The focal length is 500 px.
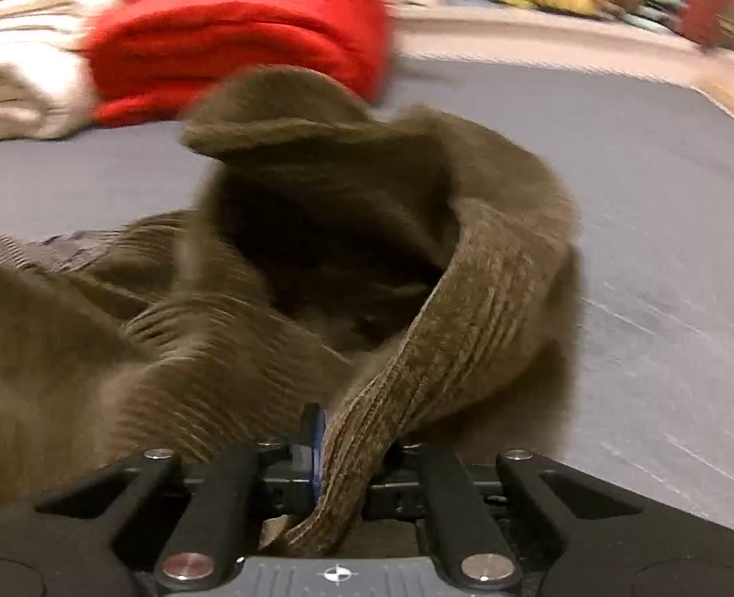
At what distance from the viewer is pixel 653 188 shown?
1.892ft

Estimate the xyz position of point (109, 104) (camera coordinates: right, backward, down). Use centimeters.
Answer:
(-53.8, -92.4, -41.1)

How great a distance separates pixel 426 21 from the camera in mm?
1216

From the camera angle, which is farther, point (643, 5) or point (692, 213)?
point (643, 5)

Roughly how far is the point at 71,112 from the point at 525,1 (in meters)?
1.298

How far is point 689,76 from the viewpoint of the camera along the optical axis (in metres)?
1.115

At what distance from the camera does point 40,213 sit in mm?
605

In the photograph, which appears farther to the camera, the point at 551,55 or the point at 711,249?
the point at 551,55

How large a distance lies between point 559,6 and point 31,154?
4.662ft

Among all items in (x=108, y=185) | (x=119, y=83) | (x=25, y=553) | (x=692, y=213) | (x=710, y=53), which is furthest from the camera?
(x=710, y=53)

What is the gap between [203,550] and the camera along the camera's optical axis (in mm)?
59

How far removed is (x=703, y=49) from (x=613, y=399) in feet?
4.256

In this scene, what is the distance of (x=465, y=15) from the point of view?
46.79 inches

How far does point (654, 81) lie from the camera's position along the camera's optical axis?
1.123 m

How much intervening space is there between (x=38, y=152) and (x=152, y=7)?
15.24 inches

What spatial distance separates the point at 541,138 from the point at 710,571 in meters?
0.763

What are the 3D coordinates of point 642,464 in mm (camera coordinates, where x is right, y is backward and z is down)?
(161, -254, 95)

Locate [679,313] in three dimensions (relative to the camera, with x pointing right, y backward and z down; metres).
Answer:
(0.262, -0.370, 0.012)

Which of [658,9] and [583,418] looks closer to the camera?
[583,418]

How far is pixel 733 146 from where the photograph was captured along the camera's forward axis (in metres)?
0.740

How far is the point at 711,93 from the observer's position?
103.5 centimetres

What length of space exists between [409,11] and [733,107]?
86.5cm

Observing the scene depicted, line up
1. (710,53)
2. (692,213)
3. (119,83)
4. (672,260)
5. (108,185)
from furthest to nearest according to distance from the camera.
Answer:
(710,53)
(119,83)
(108,185)
(692,213)
(672,260)
